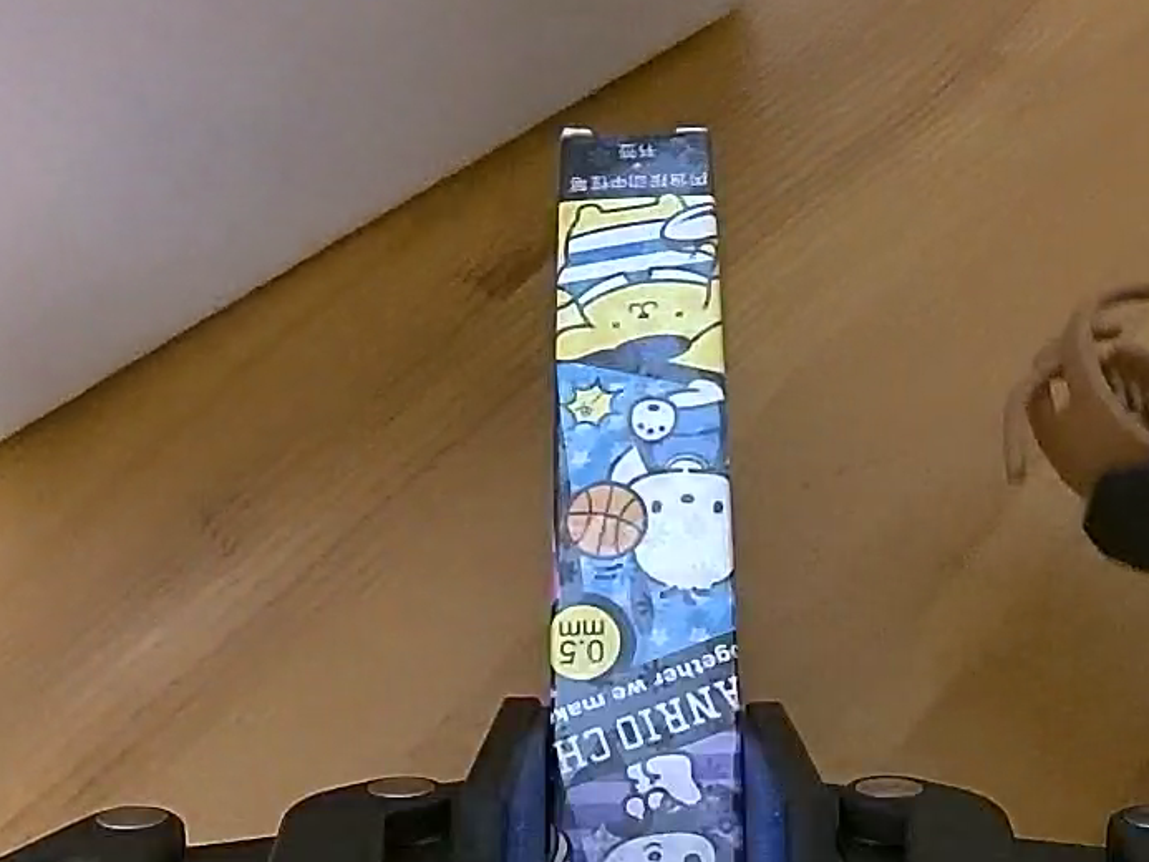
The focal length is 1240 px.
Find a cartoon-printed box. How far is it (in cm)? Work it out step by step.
Pixel: (645, 680)
Endpoints: (555, 604), (734, 599)
Size in the image = √((734 − 555)² + (604 − 599)²) = 179 px
Actual size ≈ 2.2 cm
Depth = focal length × actual size ÷ size in the image = 1240 × 2.2 ÷ 179 = 15.2 cm
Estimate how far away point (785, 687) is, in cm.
21.0
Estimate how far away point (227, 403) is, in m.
0.23
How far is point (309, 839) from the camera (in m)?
0.10
